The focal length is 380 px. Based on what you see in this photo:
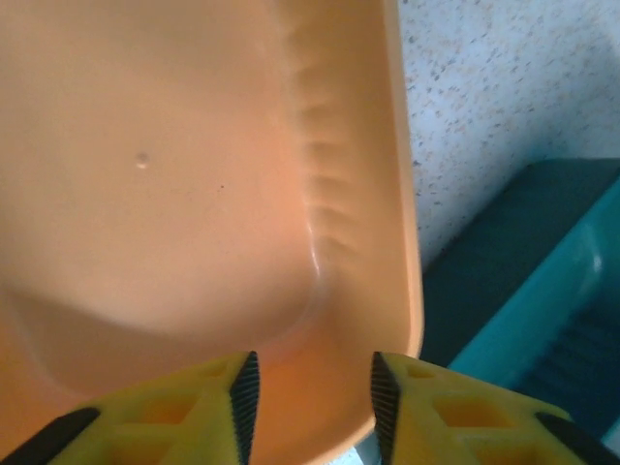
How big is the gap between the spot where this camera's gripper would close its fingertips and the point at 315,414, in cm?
8.0

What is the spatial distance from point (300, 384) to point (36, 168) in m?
0.140

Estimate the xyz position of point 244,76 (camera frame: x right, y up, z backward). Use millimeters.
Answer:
(-27, 65, -158)

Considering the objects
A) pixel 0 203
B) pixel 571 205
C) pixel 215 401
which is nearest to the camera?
pixel 215 401

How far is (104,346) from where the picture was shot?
16.3cm

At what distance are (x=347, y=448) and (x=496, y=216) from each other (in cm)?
14.7

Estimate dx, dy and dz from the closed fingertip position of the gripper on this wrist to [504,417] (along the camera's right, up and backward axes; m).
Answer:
(0.030, 0.004, 0.033)

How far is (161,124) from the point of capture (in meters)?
0.148

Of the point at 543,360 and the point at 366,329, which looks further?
the point at 543,360

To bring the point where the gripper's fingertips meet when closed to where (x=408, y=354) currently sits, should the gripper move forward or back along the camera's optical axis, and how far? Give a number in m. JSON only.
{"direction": "forward", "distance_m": 0.052}

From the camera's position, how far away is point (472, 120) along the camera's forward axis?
0.695ft

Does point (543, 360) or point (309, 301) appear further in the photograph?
point (543, 360)

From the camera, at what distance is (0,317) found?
14.3cm

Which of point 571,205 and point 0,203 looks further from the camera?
point 571,205

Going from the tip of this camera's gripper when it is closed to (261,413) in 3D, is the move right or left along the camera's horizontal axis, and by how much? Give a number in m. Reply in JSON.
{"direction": "left", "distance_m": 0.023}

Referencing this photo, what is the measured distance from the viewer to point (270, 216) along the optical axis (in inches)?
6.84

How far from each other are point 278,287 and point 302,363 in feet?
0.129

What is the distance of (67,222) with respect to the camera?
145 millimetres

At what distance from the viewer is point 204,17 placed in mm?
144

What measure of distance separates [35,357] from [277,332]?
104mm

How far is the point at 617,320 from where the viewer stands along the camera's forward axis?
23.6cm

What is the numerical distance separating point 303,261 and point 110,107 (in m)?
0.104

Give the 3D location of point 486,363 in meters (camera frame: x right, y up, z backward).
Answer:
(0.129, -0.096, -0.272)

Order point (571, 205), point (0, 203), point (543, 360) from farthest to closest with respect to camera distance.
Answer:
point (543, 360), point (571, 205), point (0, 203)

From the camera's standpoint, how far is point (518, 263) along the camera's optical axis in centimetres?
17.4

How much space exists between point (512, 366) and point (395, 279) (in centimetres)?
18.9

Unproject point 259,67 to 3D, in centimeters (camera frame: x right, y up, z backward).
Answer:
(-2.2, 7.0, -16.0)
